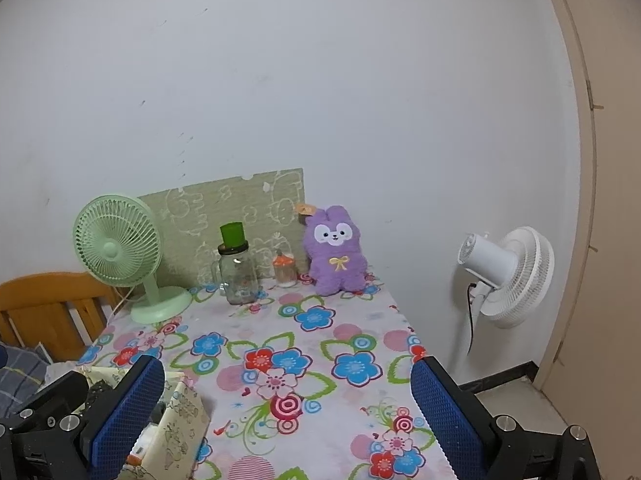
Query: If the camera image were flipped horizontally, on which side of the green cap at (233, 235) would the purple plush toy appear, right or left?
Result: left
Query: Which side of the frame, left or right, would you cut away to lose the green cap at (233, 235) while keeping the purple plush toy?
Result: left
